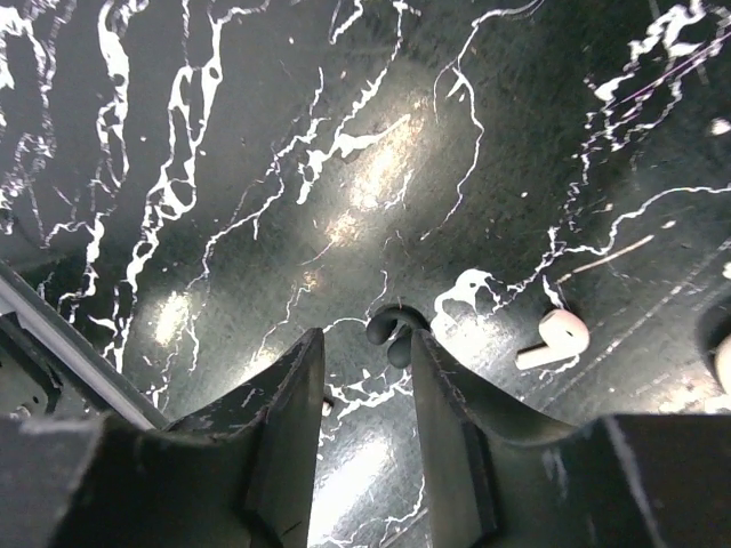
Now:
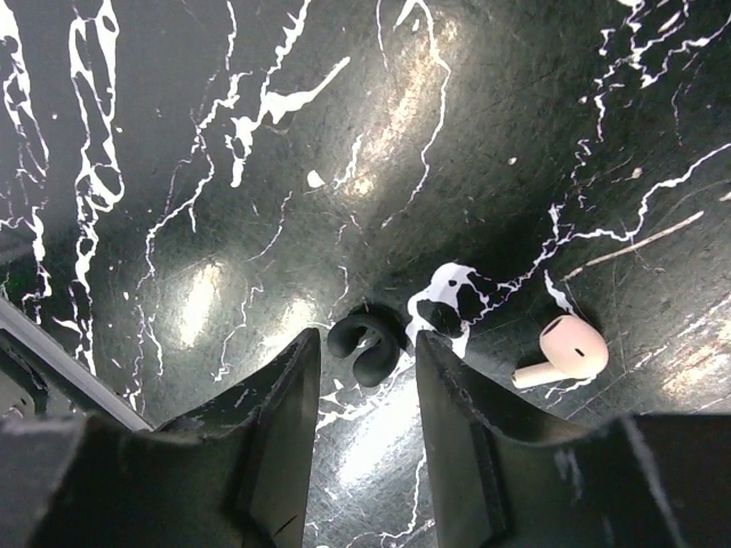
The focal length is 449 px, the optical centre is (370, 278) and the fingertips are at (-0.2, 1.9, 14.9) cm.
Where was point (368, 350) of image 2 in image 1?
[399, 339]
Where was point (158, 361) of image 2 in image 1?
[192, 357]
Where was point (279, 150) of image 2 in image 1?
[344, 177]
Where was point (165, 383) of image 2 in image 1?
[195, 378]
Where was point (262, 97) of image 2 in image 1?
[335, 137]
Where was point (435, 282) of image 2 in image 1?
[459, 284]
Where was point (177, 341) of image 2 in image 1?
[216, 338]
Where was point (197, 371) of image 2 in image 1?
[231, 366]
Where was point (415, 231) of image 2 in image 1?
[446, 243]
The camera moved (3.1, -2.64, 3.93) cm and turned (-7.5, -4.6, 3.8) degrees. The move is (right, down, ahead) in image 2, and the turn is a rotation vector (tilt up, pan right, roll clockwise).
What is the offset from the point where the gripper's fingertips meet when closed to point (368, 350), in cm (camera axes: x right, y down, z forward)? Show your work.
Same point in image 1: (399, 339)
Lens distortion: small
With the camera's turn undone = (399, 339) rotated by (7.5, 4.6, -3.8) degrees = (437, 277)
Disparity in y = 277 - 350 = -73 px
Pixels from centre = 277 - 278 = -1 px
Depth = (focal length * move down - pixels from centre * move ahead) / disparity = (449 * (-2.64) - (-1) * 3.93) / (-73) = (-1185.36 - (-3.93)) / (-73) = -1181.43 / (-73) = 16.2 cm
Right of the camera = (x - centre x) * depth / focal length = (368 - 370) * 16.2 / 449 = -0.1 cm
Down from the camera = (y - centre y) * depth / focal length = (350 - 278) * 16.2 / 449 = 2.6 cm
Offset = (right, down, depth) - fingertips = (-0.1, 2.6, 16.2) - (-0.2, 1.9, 14.9) = (0.1, 0.7, 1.3) cm
Between the fingers? maybe
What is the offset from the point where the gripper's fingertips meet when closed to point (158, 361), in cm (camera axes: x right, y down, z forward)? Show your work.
Same point in image 1: (192, 357)
Lens distortion: small
With the camera's turn undone = (192, 357) rotated by (7.5, 4.6, -3.8) degrees = (238, 306)
Disparity in x = 238 - 158 = 80 px
Pixels from centre = 238 - 370 = -132 px
Depth = (focal length * move right - pixels from centre * move ahead) / disparity = (449 * 3.1 - (-132) * 3.93) / 80 = (1391.9 - (-518.76)) / 80 = 1910.66 / 80 = 23.9 cm
Right of the camera = (x - centre x) * depth / focal length = (158 - 370) * 23.9 / 449 = -11.3 cm
Down from the camera = (y - centre y) * depth / focal length = (361 - 278) * 23.9 / 449 = 4.4 cm
Offset = (right, down, depth) - fingertips = (-11.3, 4.4, 23.9) - (-0.2, 1.9, 14.9) = (-11.1, 2.5, 9.0) cm
Between the fingers? no
